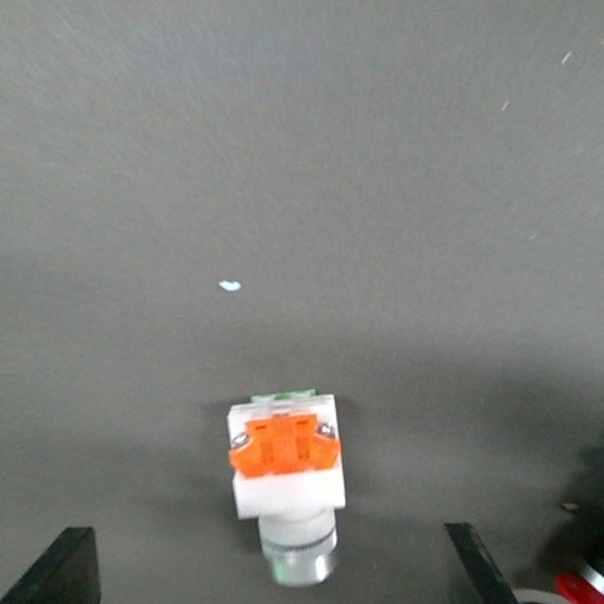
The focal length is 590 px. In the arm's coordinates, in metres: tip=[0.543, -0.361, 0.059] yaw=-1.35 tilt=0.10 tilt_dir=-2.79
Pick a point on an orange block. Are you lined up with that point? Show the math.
Orange block: at (288, 478)
Going straight down, the gripper lands at: (277, 504)
Offset right in the picture ≈ 0.004 m
Offset up in the picture ≈ 0.009 m
Picture right, in the arm's axes = (cos(yaw), sin(yaw)) = (cos(-1.35), sin(-1.35)) = (0.219, -0.976)
Picture up, in the arm's axes = (-sin(yaw), cos(yaw)) = (0.976, 0.219)
Move = offset right × picture right + offset up × picture up = 0.004 × (0.219, -0.976) + 0.009 × (0.976, 0.219) = (0.010, -0.002) m
New position = tip + move = (0.543, -0.361) + (0.010, -0.002) = (0.553, -0.363) m
Length of the move = √(0.010² + (-0.002)²) = 0.010 m
Lined up (within 0.02 m)? 0.010 < 0.02, so yes
